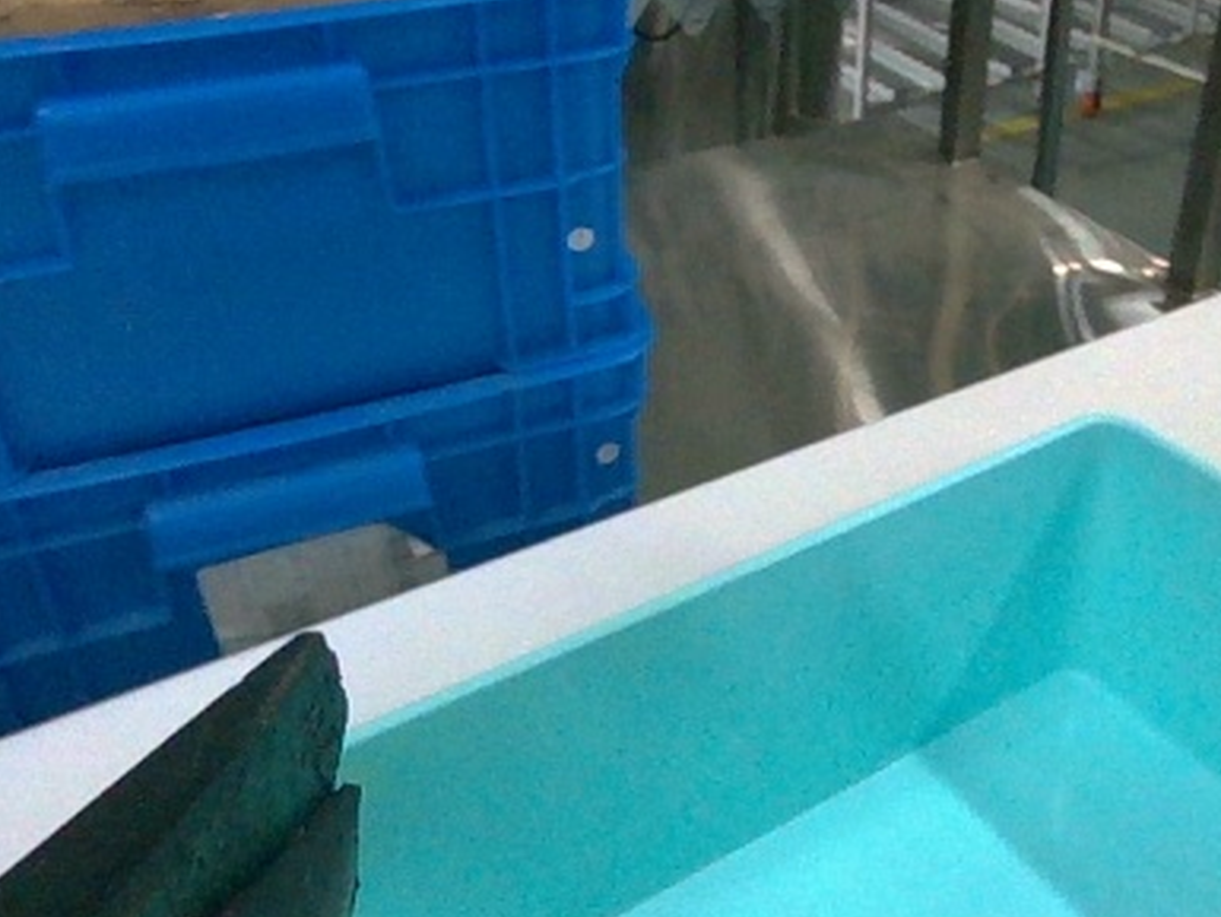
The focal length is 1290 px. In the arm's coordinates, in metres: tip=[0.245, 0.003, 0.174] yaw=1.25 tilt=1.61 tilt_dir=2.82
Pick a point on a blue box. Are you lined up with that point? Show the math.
Blue box: at (991, 772)
Spot straight below the gripper: below the image
Error right in the image ≈ 0.063 m
Error up in the image ≈ 0.218 m
Image right, in the arm's axes = (cos(yaw), sin(yaw)) = (cos(1.25), sin(1.25)) = (0.315, 0.949)
Image up, in the arm's axes = (-sin(yaw), cos(yaw)) = (-0.949, 0.315)
Move = error right · image right + error up · image up = 0.063 · (0.315, 0.949) + 0.218 · (-0.949, 0.315) = (-0.187, 0.128) m
Target = tip + move = (0.245, 0.003) + (-0.187, 0.128) = (0.058, 0.131) m
Distance to move = √((-0.187)² + 0.128²) = 0.227 m
Lined up (within 0.02 m)? 0.227 ≥ 0.02, so no
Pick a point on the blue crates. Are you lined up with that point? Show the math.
Blue crates: at (201, 236)
Spot straight below the gripper: below the image
Error right in the image ≈ -0.206 m
Error up in the image ≈ 0.346 m
Image right, in the arm's axes = (cos(yaw), sin(yaw)) = (cos(1.25), sin(1.25)) = (0.315, 0.949)
Image up, in the arm's axes = (-sin(yaw), cos(yaw)) = (-0.949, 0.315)
Move = error right · image right + error up · image up = -0.206 · (0.315, 0.949) + 0.346 · (-0.949, 0.315) = (-0.393, -0.087) m
Target = tip + move = (0.245, 0.003) + (-0.393, -0.087) = (-0.148, -0.084) m
Distance to move = √((-0.393)² + (-0.087)²) = 0.403 m
Lined up (within 0.02 m)? 0.403 ≥ 0.02, so no
